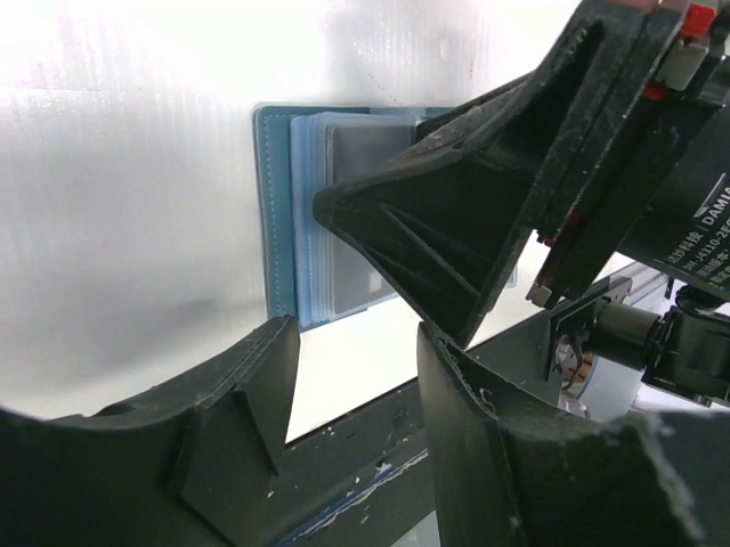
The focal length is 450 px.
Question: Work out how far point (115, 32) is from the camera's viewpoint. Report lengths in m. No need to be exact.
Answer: 0.14 metres.

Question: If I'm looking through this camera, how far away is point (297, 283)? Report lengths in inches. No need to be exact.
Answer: 8 inches.

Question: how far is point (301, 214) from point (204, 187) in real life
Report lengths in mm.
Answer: 44 millimetres.

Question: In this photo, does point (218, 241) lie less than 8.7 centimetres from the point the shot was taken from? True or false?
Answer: False.

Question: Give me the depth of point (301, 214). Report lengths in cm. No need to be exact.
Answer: 20 centimetres.

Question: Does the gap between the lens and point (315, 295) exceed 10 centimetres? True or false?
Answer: True.

